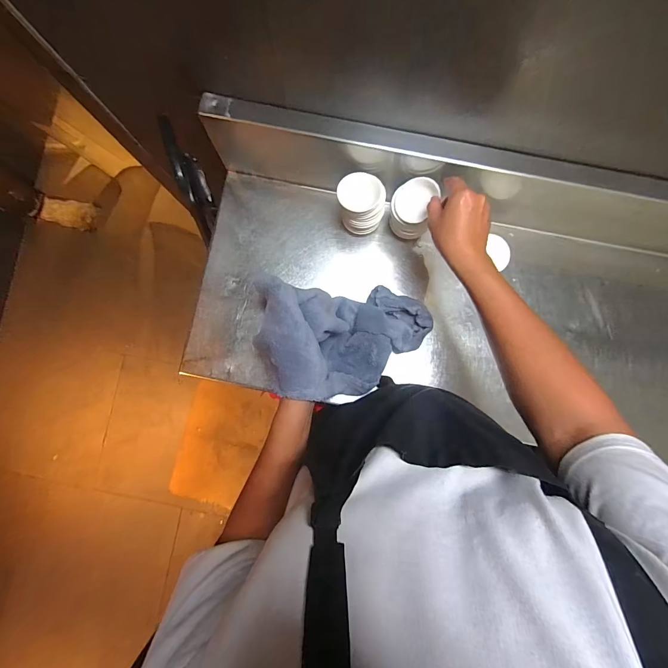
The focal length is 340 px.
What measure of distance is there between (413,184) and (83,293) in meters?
1.655

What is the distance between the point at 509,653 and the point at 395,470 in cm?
14.1

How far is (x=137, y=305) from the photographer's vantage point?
1.567 m

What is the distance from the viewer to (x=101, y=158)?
5.067 ft

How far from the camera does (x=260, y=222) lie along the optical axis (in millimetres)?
650

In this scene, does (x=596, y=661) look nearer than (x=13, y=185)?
Yes

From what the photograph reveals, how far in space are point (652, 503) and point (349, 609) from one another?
24.0 cm

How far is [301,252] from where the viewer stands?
64.2 cm

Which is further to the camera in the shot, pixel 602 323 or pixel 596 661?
pixel 602 323

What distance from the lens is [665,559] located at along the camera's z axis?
8.62 inches

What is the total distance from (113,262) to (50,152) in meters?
0.532

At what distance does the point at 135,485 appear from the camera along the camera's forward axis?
63.54 inches

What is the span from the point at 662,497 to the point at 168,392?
1.663 metres

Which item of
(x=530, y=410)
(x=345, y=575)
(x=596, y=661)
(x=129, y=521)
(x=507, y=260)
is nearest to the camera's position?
(x=596, y=661)

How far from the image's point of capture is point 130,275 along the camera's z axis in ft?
5.113

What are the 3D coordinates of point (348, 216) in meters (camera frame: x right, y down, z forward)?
(0.026, -0.206, 0.590)

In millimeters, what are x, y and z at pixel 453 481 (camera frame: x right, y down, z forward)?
(107, 133, 302)

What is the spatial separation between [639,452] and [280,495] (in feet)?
1.226

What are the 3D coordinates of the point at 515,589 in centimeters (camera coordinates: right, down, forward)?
(11.0, 15.5, 20.3)

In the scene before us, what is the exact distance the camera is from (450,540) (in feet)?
0.805

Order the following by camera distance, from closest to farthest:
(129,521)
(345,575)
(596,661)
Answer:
(596,661) < (345,575) < (129,521)

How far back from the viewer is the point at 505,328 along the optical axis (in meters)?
0.408
